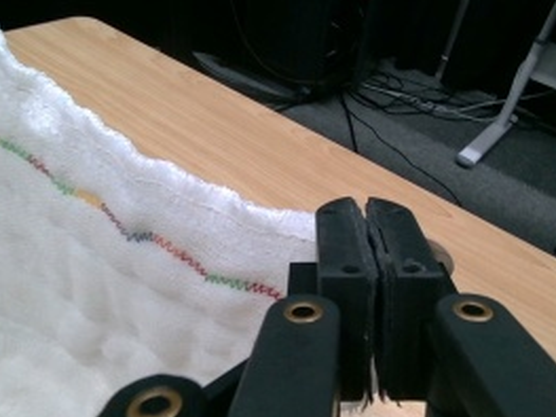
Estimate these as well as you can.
**Give the depth of the spot at 239,331 relative to the camera. Measure in cm. Leave out the unit.**
12.9

**Which is nearer in depth, the spot at 138,257 or the spot at 41,47?**
spot at 138,257

**Is it the spot at 239,9 or the spot at 409,371 that's closer to the camera?**
spot at 409,371

